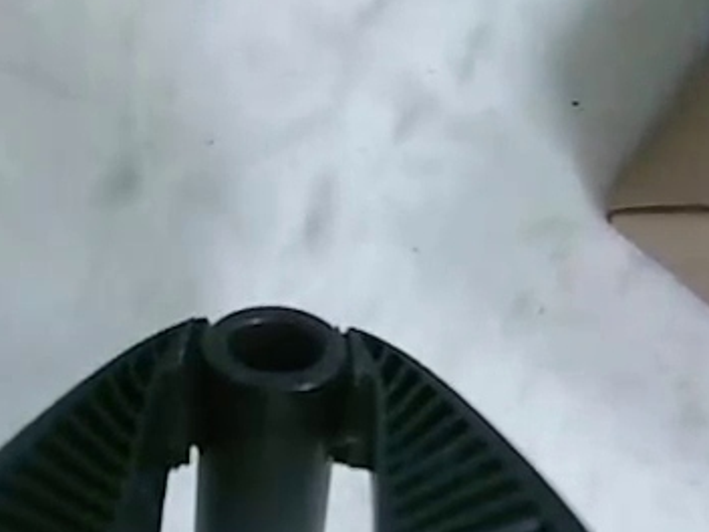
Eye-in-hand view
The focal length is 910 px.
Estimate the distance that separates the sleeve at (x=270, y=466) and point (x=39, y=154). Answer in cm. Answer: 7 centimeters
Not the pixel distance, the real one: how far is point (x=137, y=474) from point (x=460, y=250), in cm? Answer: 9 centimeters
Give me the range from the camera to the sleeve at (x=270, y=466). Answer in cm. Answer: 12 centimeters
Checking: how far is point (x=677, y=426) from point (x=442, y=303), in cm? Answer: 5 centimeters
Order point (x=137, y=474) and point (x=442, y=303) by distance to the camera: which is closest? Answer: Point (x=137, y=474)
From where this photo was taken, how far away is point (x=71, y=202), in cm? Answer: 15 centimeters
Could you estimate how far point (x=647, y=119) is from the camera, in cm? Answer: 18 centimeters
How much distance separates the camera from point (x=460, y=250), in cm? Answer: 17 centimeters
